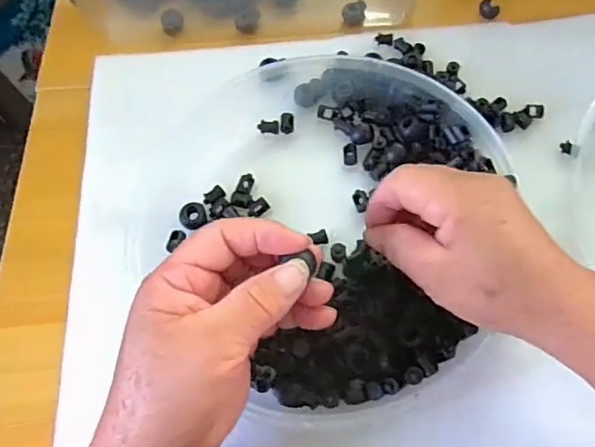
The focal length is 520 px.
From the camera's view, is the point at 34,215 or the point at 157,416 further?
the point at 34,215

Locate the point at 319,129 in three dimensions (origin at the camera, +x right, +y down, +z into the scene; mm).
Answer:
(17, -69, 384)

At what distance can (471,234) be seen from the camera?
22.8cm

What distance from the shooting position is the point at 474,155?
332mm

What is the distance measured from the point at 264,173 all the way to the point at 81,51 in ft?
0.673

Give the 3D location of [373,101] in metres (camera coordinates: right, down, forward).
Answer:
(0.056, -0.088, 0.374)

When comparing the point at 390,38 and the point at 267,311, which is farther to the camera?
the point at 390,38

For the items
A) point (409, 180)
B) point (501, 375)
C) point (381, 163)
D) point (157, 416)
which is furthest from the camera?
point (381, 163)

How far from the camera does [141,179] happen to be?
37.7 cm

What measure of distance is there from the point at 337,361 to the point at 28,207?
0.257 metres

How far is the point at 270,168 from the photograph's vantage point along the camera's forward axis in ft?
1.222

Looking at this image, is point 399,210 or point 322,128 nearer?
point 399,210

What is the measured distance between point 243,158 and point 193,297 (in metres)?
0.157

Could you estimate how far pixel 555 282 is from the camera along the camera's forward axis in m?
0.220

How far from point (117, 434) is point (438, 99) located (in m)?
0.259

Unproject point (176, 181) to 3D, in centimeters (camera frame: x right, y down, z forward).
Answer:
(-8.2, -3.0, 37.2)

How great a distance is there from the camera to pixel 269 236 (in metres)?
0.246

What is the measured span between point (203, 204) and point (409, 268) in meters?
0.160

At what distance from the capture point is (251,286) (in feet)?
0.772

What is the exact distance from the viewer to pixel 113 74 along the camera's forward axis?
42.9cm

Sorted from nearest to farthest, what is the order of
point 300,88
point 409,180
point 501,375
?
point 409,180 → point 501,375 → point 300,88

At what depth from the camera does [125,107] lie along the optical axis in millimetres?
412
